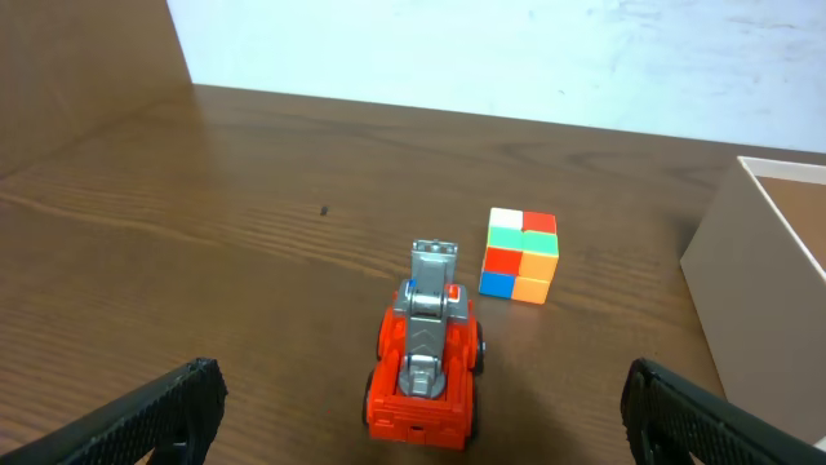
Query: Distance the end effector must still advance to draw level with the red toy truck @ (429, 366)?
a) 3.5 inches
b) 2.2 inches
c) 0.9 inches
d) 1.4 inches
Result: a
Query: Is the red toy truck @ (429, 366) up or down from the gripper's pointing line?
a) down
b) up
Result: a
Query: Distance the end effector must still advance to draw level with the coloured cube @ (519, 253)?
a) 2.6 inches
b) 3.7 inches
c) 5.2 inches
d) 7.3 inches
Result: d
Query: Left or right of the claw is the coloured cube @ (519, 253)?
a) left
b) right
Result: b
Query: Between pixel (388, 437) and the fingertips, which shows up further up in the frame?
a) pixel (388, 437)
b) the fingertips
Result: b
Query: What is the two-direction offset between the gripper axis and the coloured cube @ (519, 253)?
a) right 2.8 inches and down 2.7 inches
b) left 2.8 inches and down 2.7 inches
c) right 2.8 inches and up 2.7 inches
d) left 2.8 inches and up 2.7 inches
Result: a
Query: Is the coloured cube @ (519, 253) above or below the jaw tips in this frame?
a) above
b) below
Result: a
